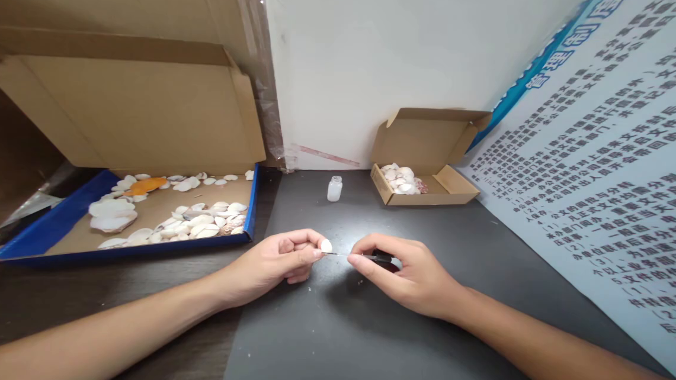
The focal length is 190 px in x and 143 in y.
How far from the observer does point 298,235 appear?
0.215 m

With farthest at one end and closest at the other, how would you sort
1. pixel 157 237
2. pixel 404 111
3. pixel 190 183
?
pixel 190 183 > pixel 404 111 > pixel 157 237

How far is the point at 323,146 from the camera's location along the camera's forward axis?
1.238 feet

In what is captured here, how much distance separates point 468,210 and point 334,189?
0.270 metres

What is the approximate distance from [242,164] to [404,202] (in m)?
0.338

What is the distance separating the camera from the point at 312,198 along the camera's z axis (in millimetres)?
357

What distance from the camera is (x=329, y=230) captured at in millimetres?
299

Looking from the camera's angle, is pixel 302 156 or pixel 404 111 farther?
pixel 302 156

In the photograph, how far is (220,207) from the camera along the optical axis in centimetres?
30.2

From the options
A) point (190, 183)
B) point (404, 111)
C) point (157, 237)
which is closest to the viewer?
point (157, 237)

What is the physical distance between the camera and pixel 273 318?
0.197 metres

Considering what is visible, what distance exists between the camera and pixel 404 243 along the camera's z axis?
18.6 centimetres

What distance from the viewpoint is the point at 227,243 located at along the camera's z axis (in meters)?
0.257

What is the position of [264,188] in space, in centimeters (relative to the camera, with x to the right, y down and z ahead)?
(-14.9, -0.5, 36.8)

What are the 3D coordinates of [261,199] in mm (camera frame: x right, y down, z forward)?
(-144, 23, 341)

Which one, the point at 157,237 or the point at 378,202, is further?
the point at 378,202

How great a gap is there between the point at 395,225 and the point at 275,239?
0.675 ft

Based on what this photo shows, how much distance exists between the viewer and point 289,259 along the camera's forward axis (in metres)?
0.178

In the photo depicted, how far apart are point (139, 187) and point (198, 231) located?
0.670 ft

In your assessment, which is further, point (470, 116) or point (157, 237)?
point (470, 116)

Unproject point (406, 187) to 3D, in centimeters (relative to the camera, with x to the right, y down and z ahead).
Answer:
(11.8, -0.7, 32.6)

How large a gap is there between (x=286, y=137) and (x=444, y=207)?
35.9 cm

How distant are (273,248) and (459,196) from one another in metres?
0.356
